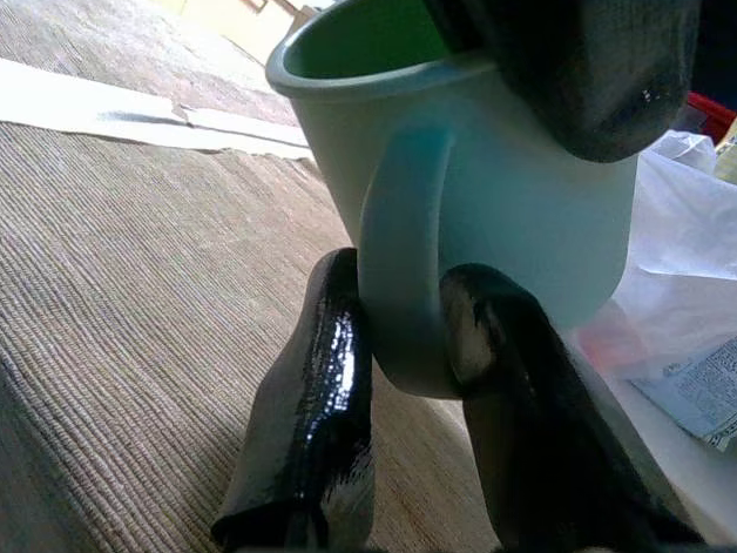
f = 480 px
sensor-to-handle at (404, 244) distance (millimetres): 76
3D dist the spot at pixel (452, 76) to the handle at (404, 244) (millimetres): 27
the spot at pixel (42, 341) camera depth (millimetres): 92
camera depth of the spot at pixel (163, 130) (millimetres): 199
